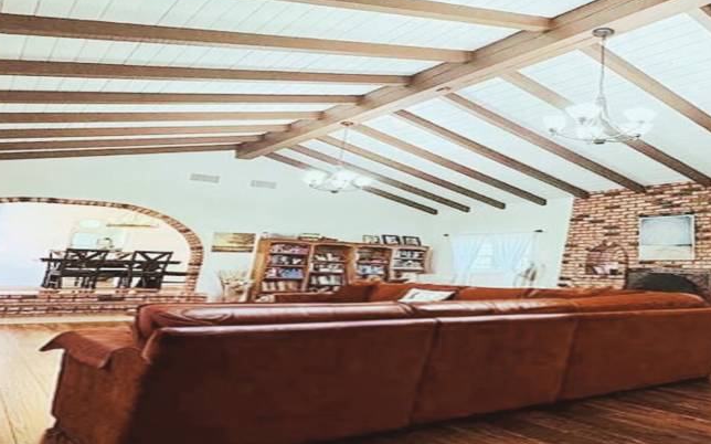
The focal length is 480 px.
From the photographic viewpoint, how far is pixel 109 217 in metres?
11.0

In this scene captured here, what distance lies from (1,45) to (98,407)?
2.73 metres

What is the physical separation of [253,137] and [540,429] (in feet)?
21.7

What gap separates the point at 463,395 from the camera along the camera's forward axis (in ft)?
9.12

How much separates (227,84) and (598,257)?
7.04 m

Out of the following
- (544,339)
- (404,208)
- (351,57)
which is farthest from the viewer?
(404,208)

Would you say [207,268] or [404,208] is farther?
[404,208]

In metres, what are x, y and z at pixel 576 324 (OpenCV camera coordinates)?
(1.43, 0.66, 3.20)

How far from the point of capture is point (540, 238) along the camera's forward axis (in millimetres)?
9573

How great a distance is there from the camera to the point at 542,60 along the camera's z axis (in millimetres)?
4425

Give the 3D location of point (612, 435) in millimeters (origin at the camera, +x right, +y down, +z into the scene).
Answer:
(1436, 1198, 2805)

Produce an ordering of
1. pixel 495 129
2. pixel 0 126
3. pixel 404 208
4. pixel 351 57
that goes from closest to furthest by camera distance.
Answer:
pixel 351 57 < pixel 0 126 < pixel 495 129 < pixel 404 208

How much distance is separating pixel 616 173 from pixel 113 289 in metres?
8.71

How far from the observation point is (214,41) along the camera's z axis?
11.3 ft

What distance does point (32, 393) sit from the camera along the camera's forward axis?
2.95 m

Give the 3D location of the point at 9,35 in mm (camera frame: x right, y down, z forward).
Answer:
(-2328, -1251, 3029)

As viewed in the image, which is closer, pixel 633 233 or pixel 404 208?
pixel 633 233

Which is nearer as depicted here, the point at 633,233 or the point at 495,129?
the point at 495,129

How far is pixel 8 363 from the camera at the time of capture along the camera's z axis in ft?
12.1

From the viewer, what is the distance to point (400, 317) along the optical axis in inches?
99.2

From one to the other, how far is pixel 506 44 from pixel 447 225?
700 centimetres

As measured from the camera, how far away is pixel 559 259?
30.3 feet

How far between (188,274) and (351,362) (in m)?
7.12
